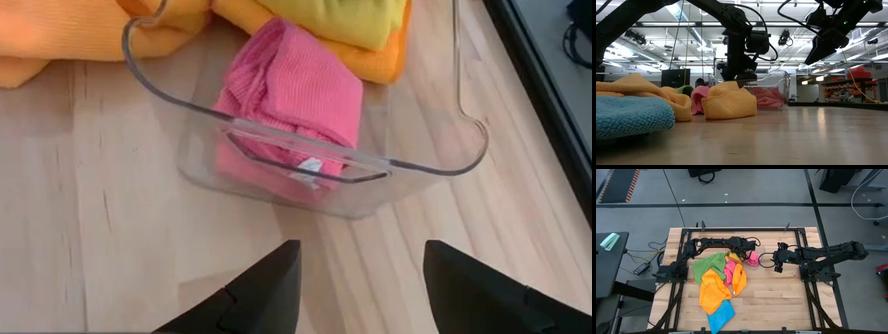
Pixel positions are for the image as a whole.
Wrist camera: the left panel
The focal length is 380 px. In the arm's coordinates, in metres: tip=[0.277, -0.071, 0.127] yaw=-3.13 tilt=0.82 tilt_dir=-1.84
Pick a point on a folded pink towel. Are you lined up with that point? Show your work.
Folded pink towel: at (296, 99)
Going straight down, the gripper lands at: (286, 309)
Error right in the picture ~ -0.012 m, after correcting for the viewing angle (in raw pixels, the point is right of the landing spot)
Error up in the picture ~ 0.112 m
Picture right, in the arm's axes = (cos(yaw), sin(yaw)) = (cos(-3.13), sin(-3.13)) = (-1.000, -0.012)
Picture up, in the arm's axes = (-sin(yaw), cos(yaw)) = (0.012, -1.000)
Move = error right * picture right + error up * picture up = -0.012 * (-1.000, -0.012) + 0.112 * (0.012, -1.000) = (0.013, -0.112) m
Goal = tip + move = (0.277, -0.071) + (0.013, -0.112) = (0.290, -0.183) m
Distance to move = sqrt(0.013**2 + (-0.112)**2) = 0.113 m
Lined up (within 0.02 m)? 0.113 >= 0.02, so no
